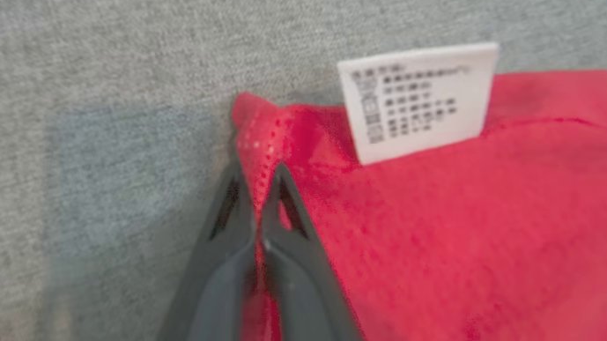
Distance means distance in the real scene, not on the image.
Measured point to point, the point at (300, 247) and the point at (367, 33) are 6cm apart.
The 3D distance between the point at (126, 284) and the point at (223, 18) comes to 6cm.
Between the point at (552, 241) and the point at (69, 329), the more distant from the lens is the point at (552, 241).
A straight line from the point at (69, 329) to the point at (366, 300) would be 6cm long.
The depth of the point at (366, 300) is 11cm.
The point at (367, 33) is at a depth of 12cm.
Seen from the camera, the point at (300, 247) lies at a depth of 8cm.
